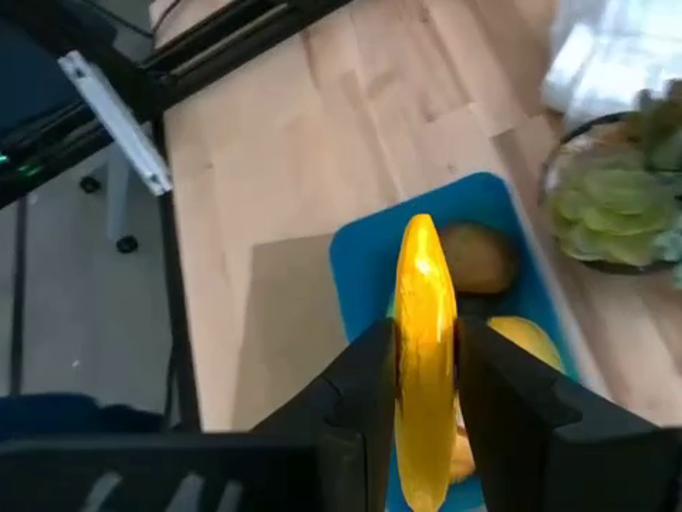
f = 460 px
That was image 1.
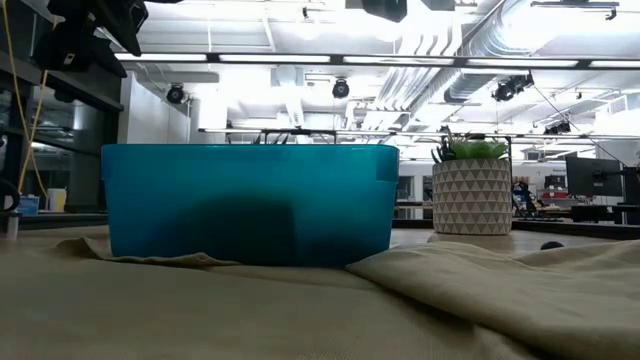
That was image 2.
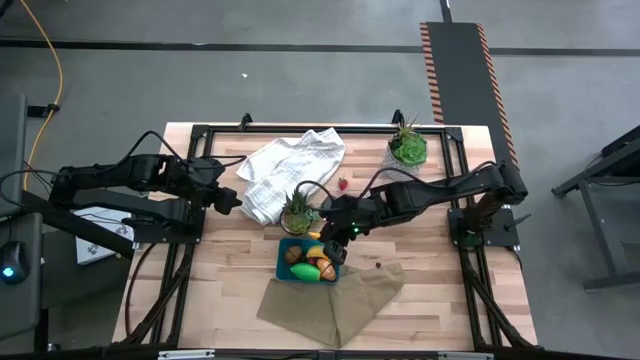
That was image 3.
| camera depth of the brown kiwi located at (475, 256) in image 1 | 291 millimetres. |
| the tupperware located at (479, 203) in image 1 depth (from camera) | 302 millimetres. |
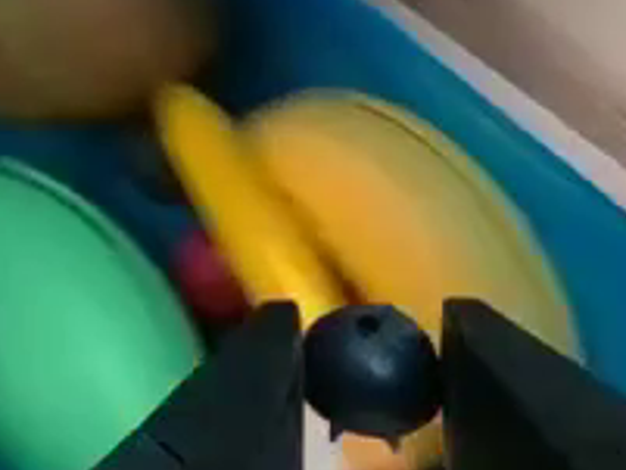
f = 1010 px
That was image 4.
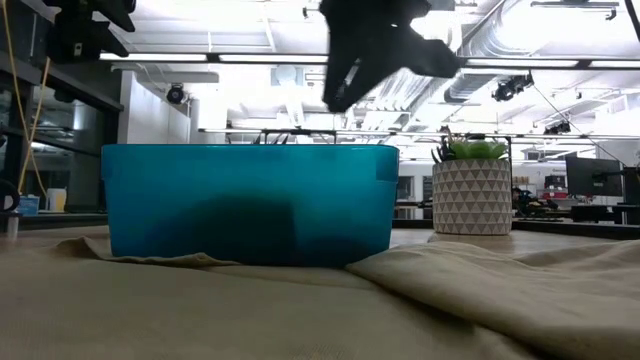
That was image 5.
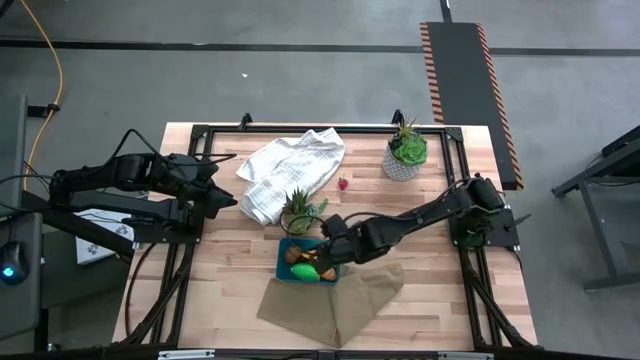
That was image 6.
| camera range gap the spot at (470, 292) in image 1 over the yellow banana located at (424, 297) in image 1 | 205 millimetres. |
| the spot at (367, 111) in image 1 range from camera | 431 millimetres. |
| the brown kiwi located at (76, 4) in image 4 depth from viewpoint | 197 millimetres. |
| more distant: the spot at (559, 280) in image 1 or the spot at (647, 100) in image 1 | The spot at (559, 280) in image 1. |
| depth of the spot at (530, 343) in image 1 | 278 millimetres. |
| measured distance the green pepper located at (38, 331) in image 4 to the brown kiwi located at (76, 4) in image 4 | 65 millimetres. |
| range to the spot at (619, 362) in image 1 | 280 millimetres. |
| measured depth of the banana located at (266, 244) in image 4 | 200 millimetres. |
